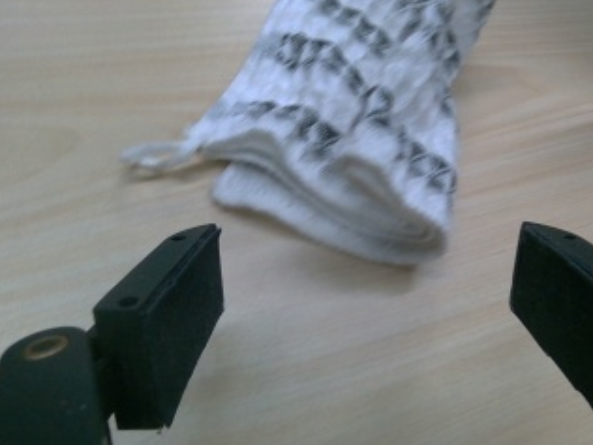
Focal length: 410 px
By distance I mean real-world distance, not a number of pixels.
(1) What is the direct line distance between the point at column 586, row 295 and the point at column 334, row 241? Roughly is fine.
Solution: Around 4in.
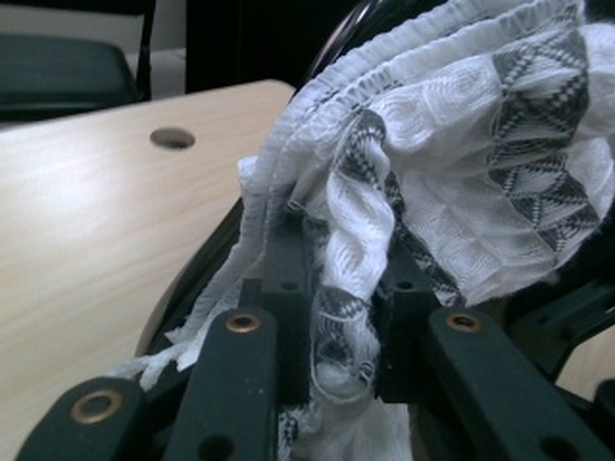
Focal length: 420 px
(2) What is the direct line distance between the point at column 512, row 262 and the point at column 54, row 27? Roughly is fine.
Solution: Around 58in.
